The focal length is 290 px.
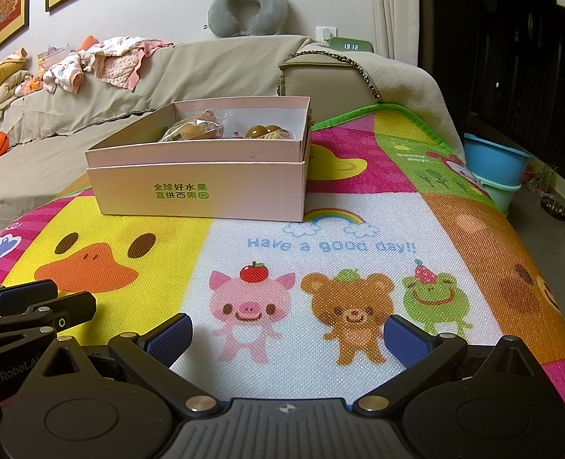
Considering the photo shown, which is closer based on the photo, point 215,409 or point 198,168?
point 215,409

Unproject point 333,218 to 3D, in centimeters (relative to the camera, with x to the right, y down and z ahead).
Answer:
(4.2, -0.9, 23.8)

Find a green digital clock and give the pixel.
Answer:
[350,46]

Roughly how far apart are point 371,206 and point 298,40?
898 mm

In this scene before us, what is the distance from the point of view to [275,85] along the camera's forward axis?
3.093 ft

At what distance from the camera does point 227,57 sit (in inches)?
36.42

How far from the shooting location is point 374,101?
0.406m

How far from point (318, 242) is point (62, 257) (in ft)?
0.723

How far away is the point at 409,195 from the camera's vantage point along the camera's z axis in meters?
0.270

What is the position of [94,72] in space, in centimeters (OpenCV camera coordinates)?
(-81.2, -69.7, 93.9)

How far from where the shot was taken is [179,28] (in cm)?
100.1

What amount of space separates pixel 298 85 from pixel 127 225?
0.323 metres

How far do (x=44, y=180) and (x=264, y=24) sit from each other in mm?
929

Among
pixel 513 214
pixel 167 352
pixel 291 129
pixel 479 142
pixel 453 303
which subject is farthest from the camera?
pixel 513 214

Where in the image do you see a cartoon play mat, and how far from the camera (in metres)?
[362,234], 0.219 metres

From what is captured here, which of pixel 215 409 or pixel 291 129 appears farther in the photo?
pixel 291 129

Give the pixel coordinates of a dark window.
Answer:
(519,61)

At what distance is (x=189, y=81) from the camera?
0.968 m

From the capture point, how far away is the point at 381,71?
1.224ft

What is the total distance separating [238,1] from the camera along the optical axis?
3.023 feet
